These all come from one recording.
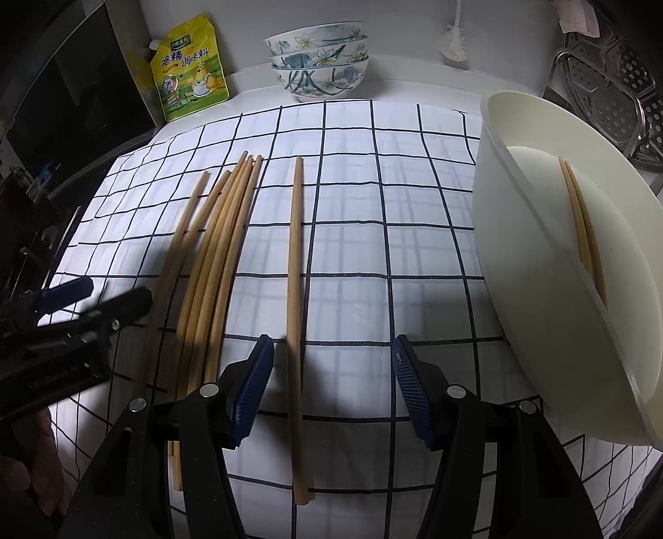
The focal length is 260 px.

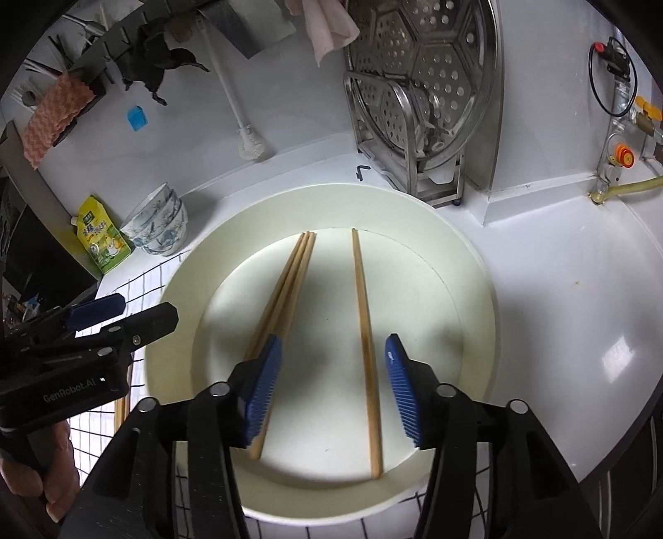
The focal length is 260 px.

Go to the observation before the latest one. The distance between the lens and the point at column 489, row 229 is 10.8cm.
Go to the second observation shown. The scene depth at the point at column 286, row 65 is 29.0cm.
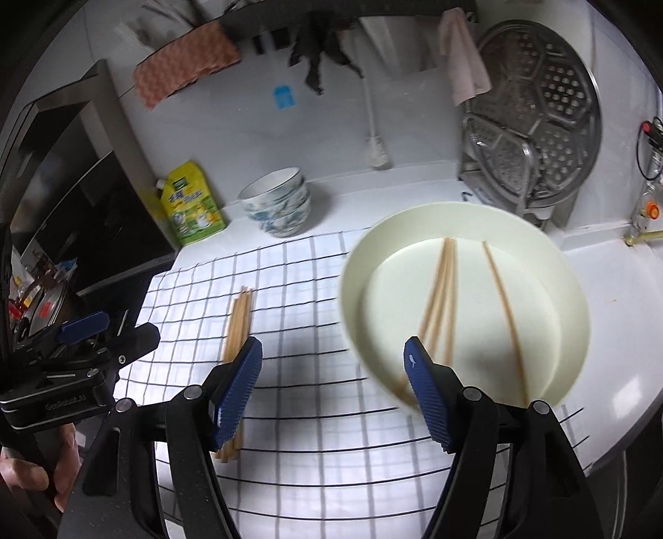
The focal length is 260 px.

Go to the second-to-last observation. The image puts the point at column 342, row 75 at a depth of 32.3cm.
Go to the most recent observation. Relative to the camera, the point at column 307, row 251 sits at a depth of 39.7cm.
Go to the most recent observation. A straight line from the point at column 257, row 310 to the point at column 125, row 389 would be 28.0cm long.
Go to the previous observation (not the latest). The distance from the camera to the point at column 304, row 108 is 36.1cm.
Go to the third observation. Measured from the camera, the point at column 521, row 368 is 20.2cm away.
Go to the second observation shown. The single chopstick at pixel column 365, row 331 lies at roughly 20.9cm from the camera.
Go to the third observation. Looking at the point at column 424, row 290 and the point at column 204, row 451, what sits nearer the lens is the point at column 204, row 451.
